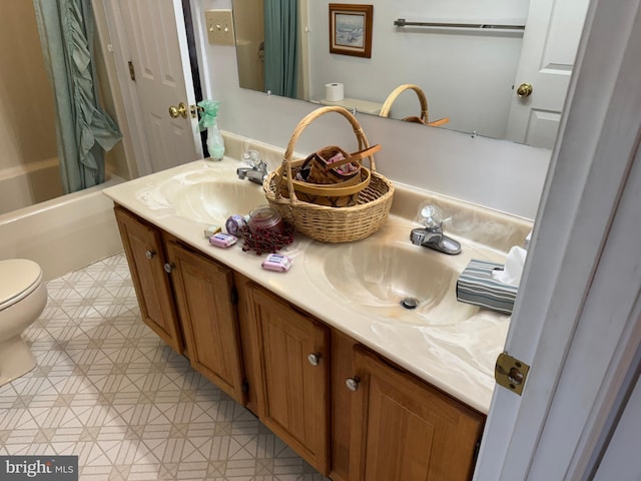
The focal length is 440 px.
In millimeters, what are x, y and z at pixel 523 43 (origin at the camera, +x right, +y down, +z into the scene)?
(453, -439, 991)

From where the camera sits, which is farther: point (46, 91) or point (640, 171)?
point (46, 91)

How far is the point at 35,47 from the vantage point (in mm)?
2625

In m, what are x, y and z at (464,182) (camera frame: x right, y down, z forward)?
(0.38, -0.15, 1.19)

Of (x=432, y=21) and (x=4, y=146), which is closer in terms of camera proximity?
(x=432, y=21)

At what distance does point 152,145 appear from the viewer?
225 cm

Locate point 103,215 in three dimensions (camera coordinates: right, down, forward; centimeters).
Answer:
(-119, -13, 243)

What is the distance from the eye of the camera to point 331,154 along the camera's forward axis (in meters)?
1.24

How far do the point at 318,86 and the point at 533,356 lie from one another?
1099mm

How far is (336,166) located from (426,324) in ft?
1.50

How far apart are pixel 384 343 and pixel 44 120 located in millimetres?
2838

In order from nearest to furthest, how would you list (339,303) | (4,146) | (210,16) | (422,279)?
(339,303), (422,279), (210,16), (4,146)

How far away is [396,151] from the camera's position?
1303 millimetres

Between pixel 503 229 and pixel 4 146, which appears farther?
pixel 4 146

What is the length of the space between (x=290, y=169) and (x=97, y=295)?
5.24ft

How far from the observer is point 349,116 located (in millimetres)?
1235

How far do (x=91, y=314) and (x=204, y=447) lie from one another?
100cm

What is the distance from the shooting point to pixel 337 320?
2.96 ft

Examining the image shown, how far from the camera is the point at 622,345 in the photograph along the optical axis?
0.46m

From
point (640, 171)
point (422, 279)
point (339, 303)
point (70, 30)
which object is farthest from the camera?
point (70, 30)

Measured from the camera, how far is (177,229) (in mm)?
1271

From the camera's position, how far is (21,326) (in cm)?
169

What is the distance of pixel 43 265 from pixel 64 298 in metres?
0.22
